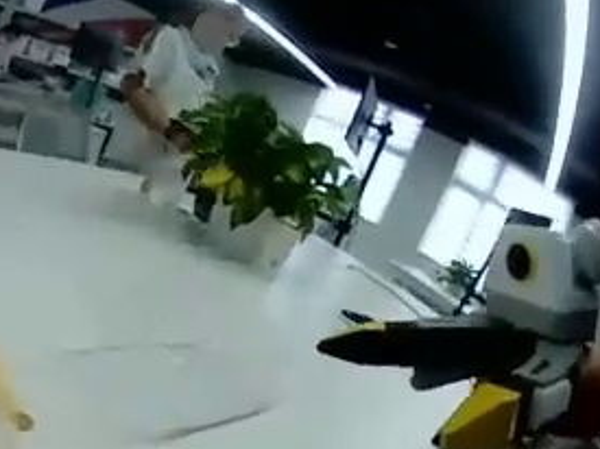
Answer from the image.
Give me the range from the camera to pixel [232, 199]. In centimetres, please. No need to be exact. 85 cm
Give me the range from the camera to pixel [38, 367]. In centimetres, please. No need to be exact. 29 cm
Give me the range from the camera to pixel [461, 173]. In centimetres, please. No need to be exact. 611 cm
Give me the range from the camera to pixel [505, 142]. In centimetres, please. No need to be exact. 588 cm
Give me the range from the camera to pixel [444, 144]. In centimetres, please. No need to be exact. 625 cm
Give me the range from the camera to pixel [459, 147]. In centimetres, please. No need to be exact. 618 cm
